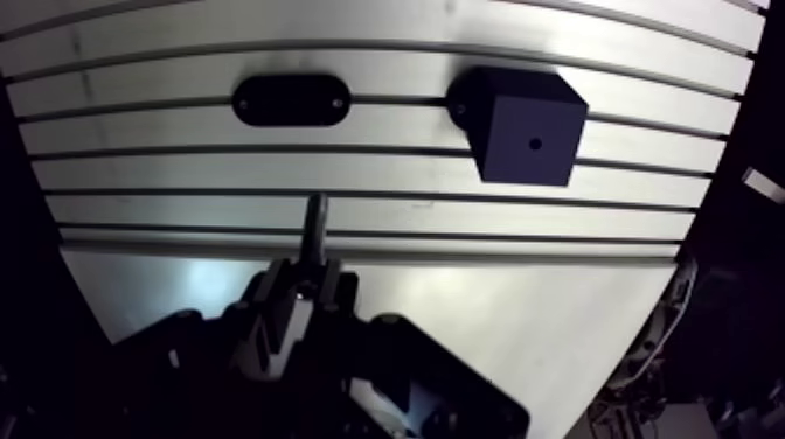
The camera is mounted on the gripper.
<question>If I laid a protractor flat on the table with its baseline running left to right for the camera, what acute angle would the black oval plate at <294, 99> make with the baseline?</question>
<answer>3°.</answer>
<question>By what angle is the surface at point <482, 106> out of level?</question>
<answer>83°.</answer>
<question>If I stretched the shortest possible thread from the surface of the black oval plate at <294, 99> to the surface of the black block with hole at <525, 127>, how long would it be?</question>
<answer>8.2 cm.</answer>
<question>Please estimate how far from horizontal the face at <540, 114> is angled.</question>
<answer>1°.</answer>
